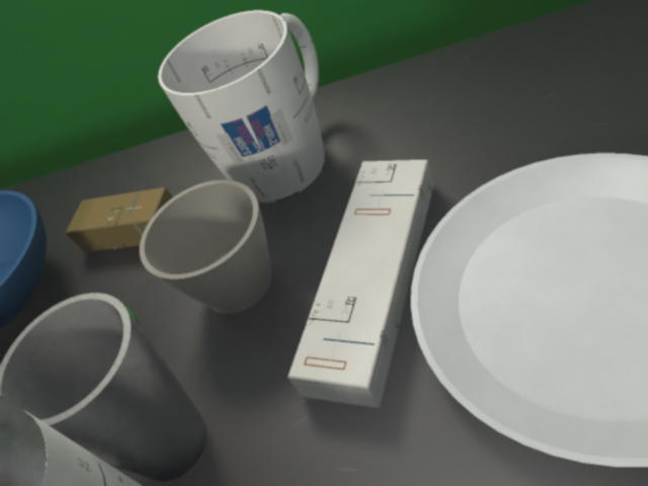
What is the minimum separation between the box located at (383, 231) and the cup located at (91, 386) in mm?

~50 millimetres.

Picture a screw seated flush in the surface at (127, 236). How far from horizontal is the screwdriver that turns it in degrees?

~0°.

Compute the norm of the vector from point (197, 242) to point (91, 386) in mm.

~113 millimetres.

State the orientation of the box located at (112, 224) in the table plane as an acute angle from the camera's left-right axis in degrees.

~7°.

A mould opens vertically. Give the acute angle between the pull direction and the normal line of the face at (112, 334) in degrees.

~83°.

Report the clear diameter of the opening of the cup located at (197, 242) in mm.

~67 millimetres.

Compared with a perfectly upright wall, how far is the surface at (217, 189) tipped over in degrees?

~10°.

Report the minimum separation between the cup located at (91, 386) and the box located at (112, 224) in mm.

~129 millimetres.

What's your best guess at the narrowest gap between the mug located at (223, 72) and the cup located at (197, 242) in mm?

~26 millimetres.

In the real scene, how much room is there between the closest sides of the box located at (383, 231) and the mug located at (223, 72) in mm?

~40 millimetres.

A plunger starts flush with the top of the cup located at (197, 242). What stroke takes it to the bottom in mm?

~48 millimetres.

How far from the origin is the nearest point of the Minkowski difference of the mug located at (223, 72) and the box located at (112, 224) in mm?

~41 millimetres.

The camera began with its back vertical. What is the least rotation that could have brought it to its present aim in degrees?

~46°.

